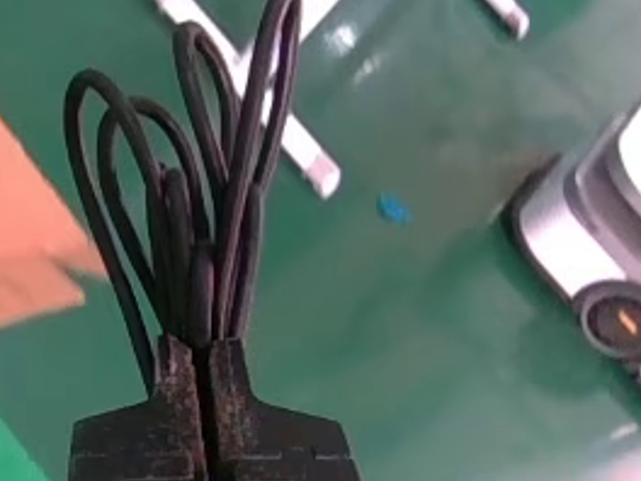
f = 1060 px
**Question:** Find the distance between the point at (491, 360) and the camera. Answer in cm.
**Answer:** 190 centimetres.

**Question:** how far is the point at (35, 178) from the point at (486, 197) in real life
Answer in cm.
**Answer:** 162 centimetres.

**Question:** how far is it the point at (394, 465) to the point at (491, 360)
Answer in cm.
**Answer:** 37 centimetres.

